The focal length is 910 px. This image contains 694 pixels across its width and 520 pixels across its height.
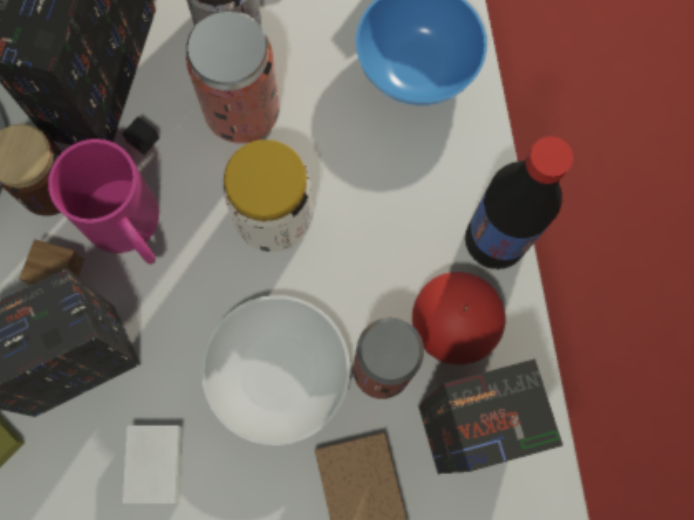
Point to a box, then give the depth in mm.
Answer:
(72, 19), 719 mm

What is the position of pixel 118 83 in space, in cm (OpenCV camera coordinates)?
(-21.9, -16.9, 86.5)

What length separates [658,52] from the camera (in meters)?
1.900

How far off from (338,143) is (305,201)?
0.132m

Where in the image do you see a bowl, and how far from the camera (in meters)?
[421, 43], 0.917 meters

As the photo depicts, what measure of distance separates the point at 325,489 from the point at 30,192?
36.7 centimetres

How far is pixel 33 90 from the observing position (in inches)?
29.84

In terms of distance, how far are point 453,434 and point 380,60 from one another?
0.410m

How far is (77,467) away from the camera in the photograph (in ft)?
2.688

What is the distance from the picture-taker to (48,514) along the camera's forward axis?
2.657 feet

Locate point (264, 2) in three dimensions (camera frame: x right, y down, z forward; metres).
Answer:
(-0.086, -0.266, 0.930)

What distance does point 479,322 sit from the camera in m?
0.780

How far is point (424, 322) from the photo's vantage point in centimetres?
79.2

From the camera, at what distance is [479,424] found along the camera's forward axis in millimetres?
638

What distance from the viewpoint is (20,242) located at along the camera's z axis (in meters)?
0.867

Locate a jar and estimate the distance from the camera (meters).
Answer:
(269,194), 0.764 meters
